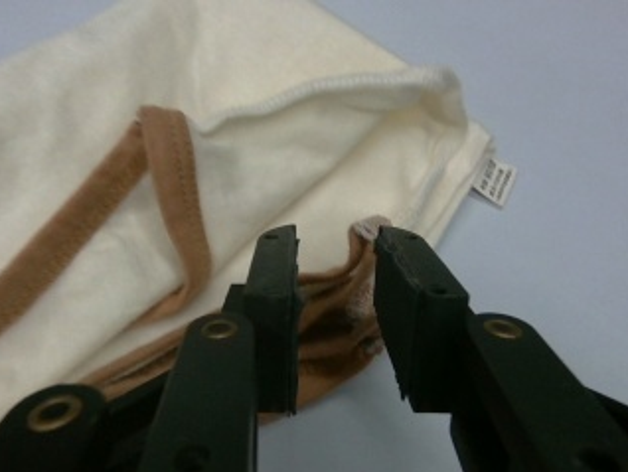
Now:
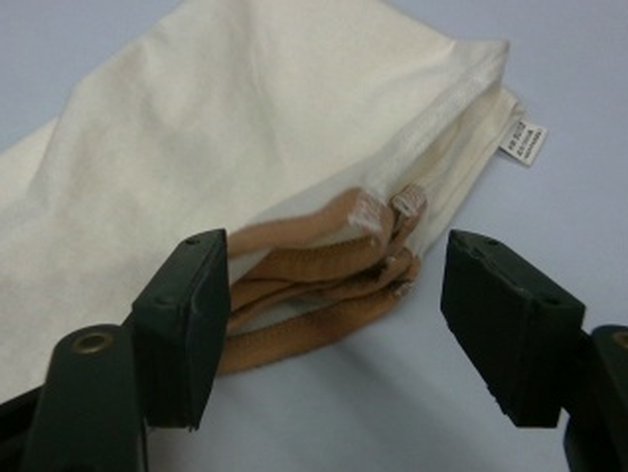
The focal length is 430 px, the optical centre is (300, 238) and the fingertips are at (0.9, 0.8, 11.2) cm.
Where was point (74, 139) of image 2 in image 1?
out of view
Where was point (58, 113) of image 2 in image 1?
out of view
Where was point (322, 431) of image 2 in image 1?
out of view
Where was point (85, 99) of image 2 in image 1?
out of view
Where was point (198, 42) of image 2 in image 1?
[133, 44]
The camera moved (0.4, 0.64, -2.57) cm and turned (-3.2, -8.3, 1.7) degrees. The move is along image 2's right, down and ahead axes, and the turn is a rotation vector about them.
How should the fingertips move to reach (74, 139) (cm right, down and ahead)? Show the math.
In image 1: out of view, so can't triangulate
Estimated depth ~ 15.7 cm
Right of the camera = (x - centre x) * depth / focal length = (74 - 300) * 15.7 / 430 = -8.3 cm
Down from the camera = (y - centre y) * depth / focal length = (139 - 238) * 15.7 / 430 = -3.6 cm
From the fingertips = (right, down, depth) - fingertips = (-8.3, -3.6, 15.7) - (0.9, 0.8, 11.2) = (-9.2, -4.4, 4.5) cm
Would the fingertips close on that exact spot? no
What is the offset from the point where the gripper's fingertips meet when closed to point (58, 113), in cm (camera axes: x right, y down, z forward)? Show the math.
In image 1: out of view, so can't triangulate
Estimated depth ~ 17.2 cm
Right of the camera = (x - centre x) * depth / focal length = (58 - 300) * 17.2 / 430 = -9.7 cm
Down from the camera = (y - centre y) * depth / focal length = (113 - 238) * 17.2 / 430 = -5.0 cm
From the fingertips = (right, down, depth) - fingertips = (-9.7, -5.0, 17.2) - (0.9, 0.8, 11.2) = (-10.6, -5.8, 6.0) cm
Would the fingertips close on that exact spot? no
